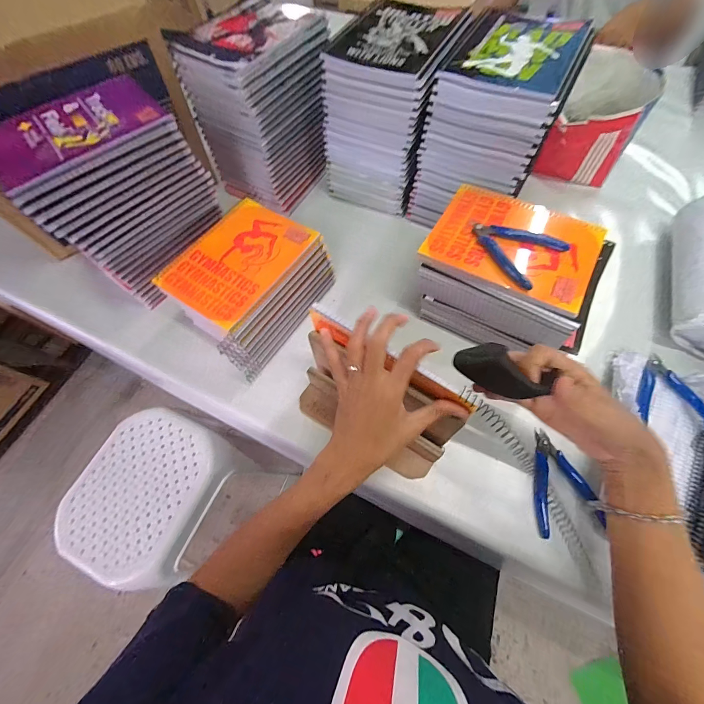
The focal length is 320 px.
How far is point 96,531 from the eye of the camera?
602 millimetres

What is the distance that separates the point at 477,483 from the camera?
0.406 meters

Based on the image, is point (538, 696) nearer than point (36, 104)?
No

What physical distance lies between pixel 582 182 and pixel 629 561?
0.630 metres

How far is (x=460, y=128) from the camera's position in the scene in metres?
0.439

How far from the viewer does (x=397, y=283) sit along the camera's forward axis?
0.551 meters

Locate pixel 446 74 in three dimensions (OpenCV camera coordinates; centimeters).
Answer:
(12.0, -35.2, 40.3)

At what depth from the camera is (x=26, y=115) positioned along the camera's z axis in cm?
38.6

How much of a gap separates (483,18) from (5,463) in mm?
1793

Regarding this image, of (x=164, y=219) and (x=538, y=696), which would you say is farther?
(x=538, y=696)

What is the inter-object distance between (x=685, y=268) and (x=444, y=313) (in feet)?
1.168

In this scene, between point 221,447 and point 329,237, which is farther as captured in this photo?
point 221,447

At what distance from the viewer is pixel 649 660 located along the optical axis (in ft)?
0.896

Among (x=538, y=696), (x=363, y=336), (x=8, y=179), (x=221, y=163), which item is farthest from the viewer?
(x=538, y=696)

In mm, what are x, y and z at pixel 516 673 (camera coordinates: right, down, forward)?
(458, 893, 884)

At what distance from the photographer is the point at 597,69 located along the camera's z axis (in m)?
0.601

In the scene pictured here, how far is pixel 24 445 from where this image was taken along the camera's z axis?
1.160 m

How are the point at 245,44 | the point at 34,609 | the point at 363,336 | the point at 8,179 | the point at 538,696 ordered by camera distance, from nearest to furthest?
1. the point at 363,336
2. the point at 8,179
3. the point at 245,44
4. the point at 538,696
5. the point at 34,609

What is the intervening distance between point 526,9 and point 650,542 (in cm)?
128.2

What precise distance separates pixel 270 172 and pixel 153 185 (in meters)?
0.196

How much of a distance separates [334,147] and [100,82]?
0.324 metres

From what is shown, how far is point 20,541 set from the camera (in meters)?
1.019

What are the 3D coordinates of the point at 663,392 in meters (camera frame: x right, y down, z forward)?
(0.419, 0.054, 0.428)
